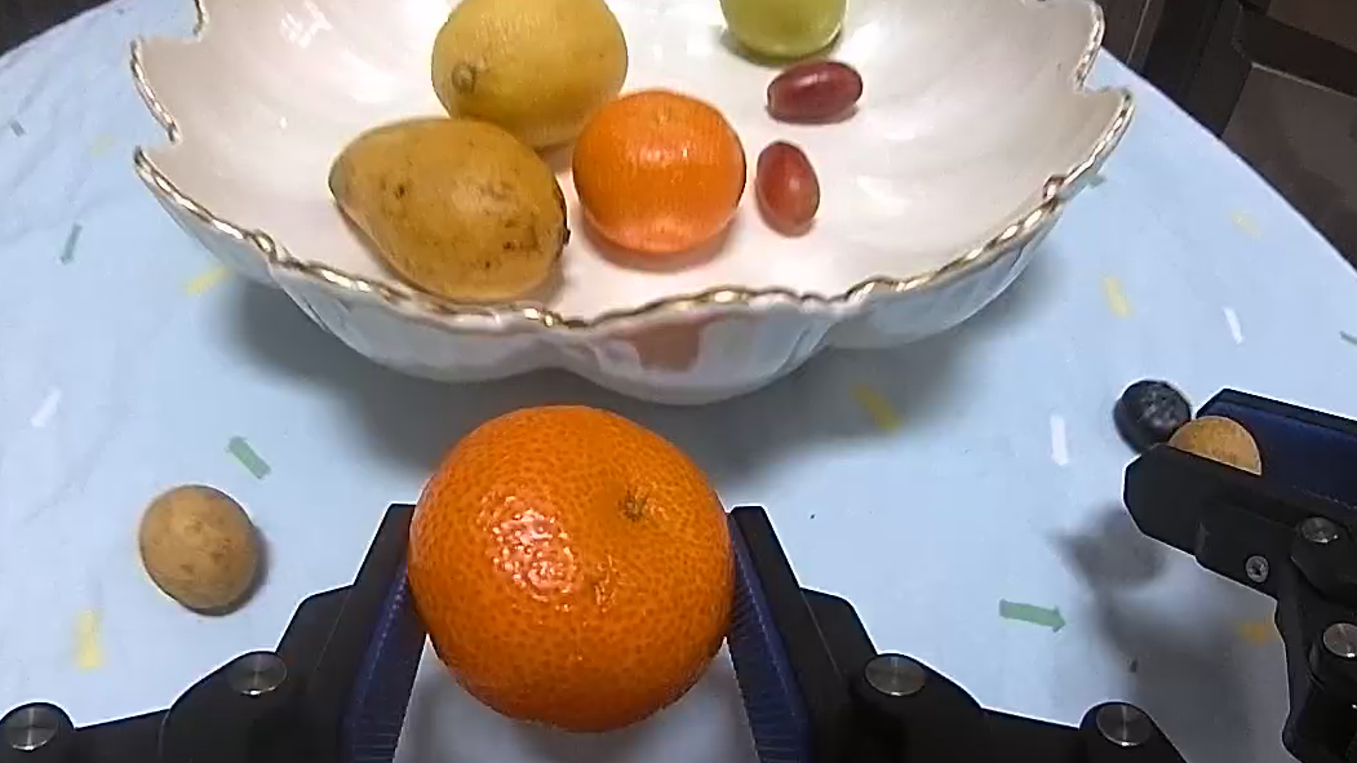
In reality, the mandarin located at 572,567 is 0.042 m wide.
As for the lemon located at 530,54 and the mandarin located at 572,567, the farther away is the lemon.
